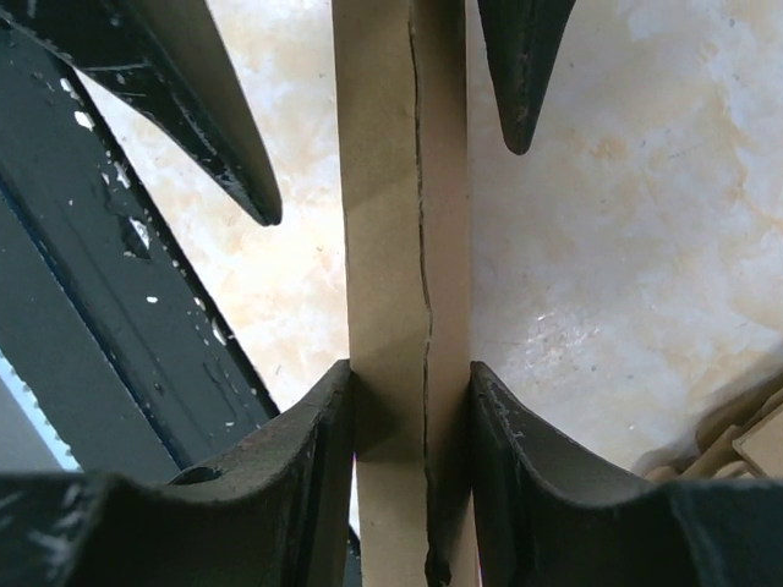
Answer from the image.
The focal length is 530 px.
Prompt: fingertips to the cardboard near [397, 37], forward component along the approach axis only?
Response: Approximately 3.8 cm.

